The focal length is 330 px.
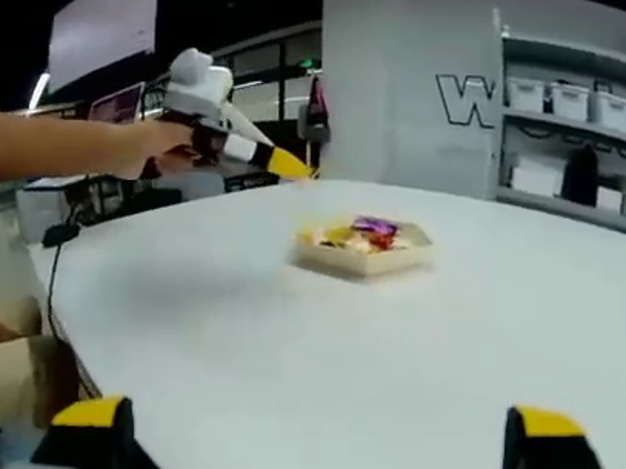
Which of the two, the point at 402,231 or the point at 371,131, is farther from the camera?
the point at 371,131

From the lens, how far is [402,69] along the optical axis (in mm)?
2383

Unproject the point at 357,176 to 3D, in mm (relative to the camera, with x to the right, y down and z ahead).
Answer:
(384, -506, 2743)

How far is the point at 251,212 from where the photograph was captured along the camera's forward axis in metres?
0.751

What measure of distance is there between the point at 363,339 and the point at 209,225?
0.464 m

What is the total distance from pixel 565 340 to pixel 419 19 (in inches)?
110.68

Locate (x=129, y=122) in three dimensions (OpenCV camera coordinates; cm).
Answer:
(-52.2, -33.1, 78.2)

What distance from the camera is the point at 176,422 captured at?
16.7cm

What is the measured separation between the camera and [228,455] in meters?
0.147

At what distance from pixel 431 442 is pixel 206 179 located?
2193mm

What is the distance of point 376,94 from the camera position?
2508 millimetres

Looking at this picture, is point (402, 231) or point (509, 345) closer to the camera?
point (509, 345)

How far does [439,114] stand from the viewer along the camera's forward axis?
2.375m

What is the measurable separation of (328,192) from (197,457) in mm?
931

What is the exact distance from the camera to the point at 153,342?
9.86 inches

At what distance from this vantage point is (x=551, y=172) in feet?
5.823

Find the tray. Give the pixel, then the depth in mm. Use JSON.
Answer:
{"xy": [363, 246], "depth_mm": 403}

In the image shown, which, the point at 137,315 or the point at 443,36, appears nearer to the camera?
the point at 137,315
